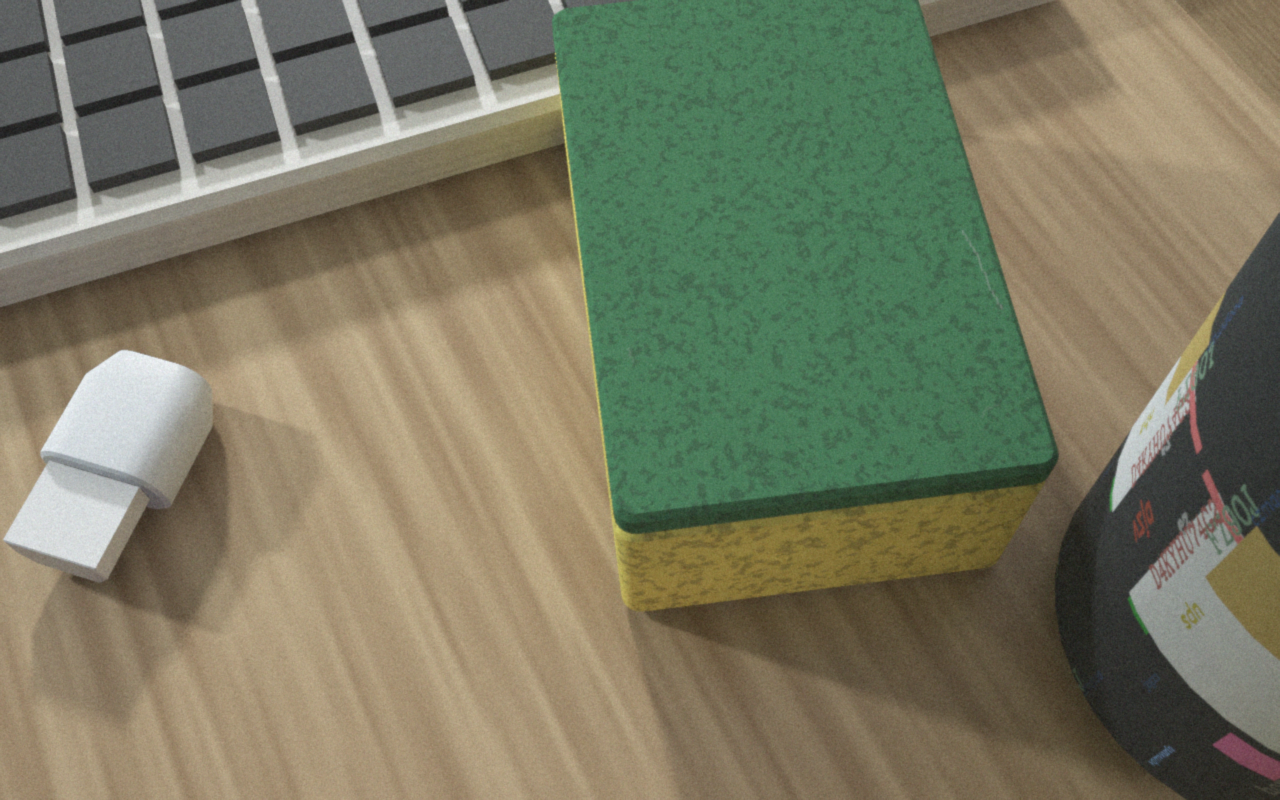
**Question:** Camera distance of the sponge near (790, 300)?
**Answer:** The depth is 19.4 cm.

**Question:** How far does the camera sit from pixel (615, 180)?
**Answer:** Roughly 20.5 cm.

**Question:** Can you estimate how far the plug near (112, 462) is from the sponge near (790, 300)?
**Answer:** That's roughly 11.3 cm.

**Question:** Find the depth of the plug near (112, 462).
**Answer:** That's 21.3 cm.

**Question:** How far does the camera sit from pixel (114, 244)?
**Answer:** It's about 23.8 cm away.

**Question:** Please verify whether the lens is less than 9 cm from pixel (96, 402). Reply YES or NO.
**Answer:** NO

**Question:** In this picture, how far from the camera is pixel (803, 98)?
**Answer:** It's about 21.2 cm away.

